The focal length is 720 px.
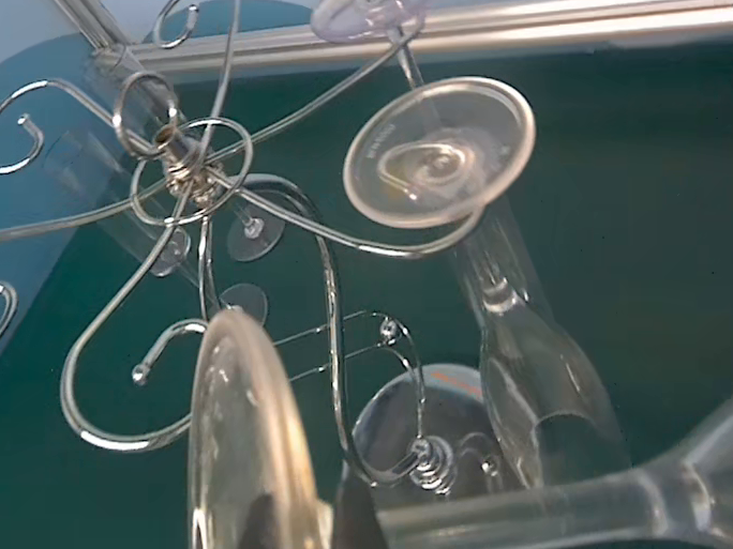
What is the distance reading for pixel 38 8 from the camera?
2.881 feet

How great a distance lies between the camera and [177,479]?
0.64m

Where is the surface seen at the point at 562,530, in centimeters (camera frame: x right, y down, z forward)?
(3.6, 4.3, 15.4)

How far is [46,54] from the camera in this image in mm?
900

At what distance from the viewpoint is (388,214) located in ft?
0.85

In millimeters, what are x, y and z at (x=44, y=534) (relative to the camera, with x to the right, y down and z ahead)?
(-289, 209, 672)

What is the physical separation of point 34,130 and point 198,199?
27.37 inches

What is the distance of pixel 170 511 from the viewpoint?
2.068 feet

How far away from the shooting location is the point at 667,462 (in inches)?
6.39

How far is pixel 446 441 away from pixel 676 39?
367mm

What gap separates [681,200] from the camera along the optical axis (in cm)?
57.8

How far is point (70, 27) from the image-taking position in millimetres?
922

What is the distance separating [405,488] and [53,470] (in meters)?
0.37

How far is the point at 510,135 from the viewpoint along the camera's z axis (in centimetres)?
25.4

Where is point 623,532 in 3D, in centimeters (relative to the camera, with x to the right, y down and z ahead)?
(4.7, 4.3, 15.6)

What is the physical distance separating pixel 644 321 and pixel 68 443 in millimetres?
526
